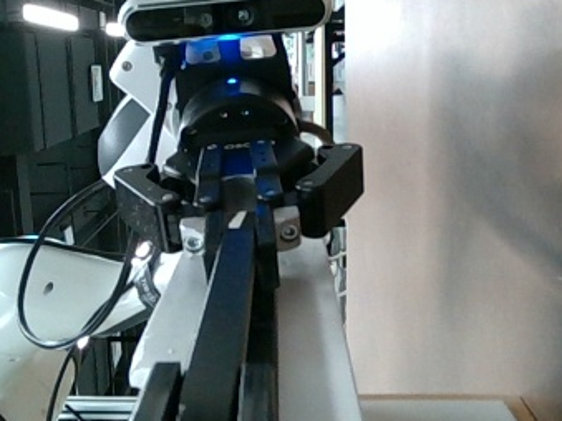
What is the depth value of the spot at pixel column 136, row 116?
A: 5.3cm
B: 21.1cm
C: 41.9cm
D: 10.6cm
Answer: C
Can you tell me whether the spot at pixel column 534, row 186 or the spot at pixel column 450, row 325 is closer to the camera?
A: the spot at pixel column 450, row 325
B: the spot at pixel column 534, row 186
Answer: B
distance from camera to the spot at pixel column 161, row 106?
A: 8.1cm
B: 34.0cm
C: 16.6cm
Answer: B
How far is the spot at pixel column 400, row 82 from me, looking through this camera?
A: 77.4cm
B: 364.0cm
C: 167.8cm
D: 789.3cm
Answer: A
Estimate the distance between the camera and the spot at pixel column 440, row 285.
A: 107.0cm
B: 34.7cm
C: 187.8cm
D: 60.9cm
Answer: D
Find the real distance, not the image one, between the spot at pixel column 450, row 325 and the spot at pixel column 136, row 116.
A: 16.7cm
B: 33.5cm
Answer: B
